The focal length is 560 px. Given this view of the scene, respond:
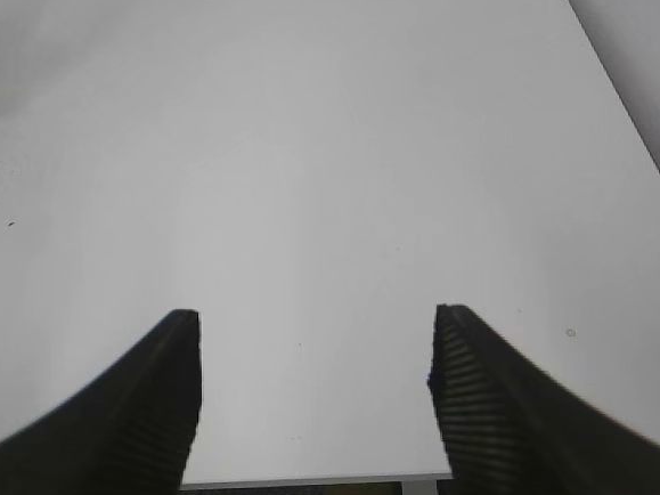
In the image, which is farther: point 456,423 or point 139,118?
point 139,118

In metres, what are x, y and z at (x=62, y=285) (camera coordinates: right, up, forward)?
(-0.164, -0.023, 0.345)

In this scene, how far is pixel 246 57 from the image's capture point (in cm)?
48.4

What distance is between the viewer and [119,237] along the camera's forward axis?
1.202 ft

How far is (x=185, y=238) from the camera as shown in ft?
1.202

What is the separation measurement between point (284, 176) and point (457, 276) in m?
0.141

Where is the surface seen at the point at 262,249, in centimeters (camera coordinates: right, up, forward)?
(-4.4, -0.1, 36.3)

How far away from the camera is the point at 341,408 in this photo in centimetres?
30.4

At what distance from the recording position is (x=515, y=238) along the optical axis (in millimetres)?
368

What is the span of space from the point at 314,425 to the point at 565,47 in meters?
0.400

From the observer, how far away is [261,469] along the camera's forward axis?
0.286m

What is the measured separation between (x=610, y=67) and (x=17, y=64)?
513 millimetres

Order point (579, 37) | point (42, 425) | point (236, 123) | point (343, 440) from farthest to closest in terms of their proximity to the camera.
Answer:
point (579, 37) > point (236, 123) > point (343, 440) > point (42, 425)

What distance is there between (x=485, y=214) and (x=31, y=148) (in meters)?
0.327

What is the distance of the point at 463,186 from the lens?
0.395 meters

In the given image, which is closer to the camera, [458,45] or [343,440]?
[343,440]

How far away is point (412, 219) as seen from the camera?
0.376 m

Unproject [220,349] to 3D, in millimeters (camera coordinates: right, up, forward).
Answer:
(-63, -58, 322)

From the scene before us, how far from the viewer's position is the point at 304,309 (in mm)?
338

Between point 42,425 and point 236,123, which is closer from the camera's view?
point 42,425

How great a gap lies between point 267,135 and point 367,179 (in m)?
0.088

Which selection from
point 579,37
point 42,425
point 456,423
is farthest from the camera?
point 579,37

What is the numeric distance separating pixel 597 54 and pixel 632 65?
0.178 ft
